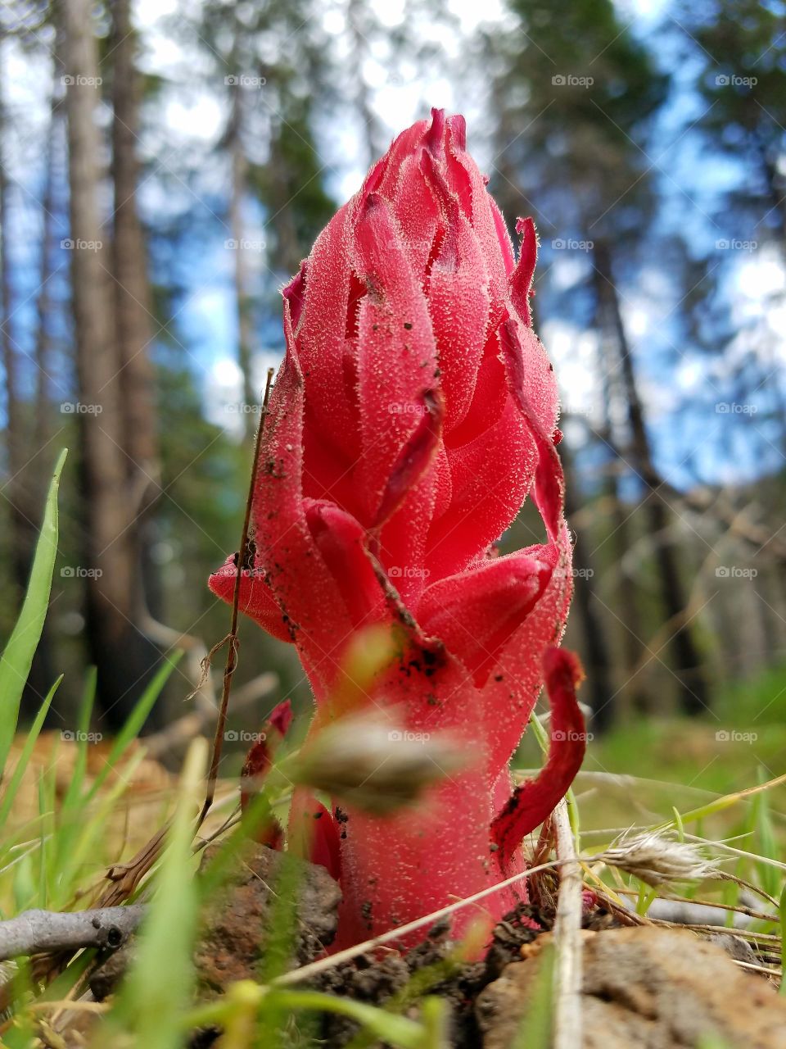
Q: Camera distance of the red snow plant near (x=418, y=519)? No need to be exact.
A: Along the camera's viewing axis, the red snow plant near (x=418, y=519) is 20 centimetres out.
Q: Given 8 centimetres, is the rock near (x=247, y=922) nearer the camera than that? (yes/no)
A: no
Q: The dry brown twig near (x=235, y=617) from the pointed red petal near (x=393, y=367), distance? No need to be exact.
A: Going straight from the dry brown twig near (x=235, y=617) to the pointed red petal near (x=393, y=367) covers 5 centimetres.
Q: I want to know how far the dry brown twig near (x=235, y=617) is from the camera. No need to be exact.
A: The range from the camera to the dry brown twig near (x=235, y=617) is 21 centimetres.
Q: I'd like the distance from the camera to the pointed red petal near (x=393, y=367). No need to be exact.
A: The camera's distance to the pointed red petal near (x=393, y=367) comes out to 20 centimetres.
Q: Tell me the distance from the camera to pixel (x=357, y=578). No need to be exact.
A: In camera coordinates, pixel (x=357, y=578) has a depth of 20 centimetres.
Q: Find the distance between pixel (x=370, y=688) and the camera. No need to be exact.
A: The distance between the lens and pixel (x=370, y=688) is 20 centimetres.
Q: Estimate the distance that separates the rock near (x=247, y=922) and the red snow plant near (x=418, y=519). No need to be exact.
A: As the crow flies, the rock near (x=247, y=922) to the red snow plant near (x=418, y=519) is 7 centimetres.
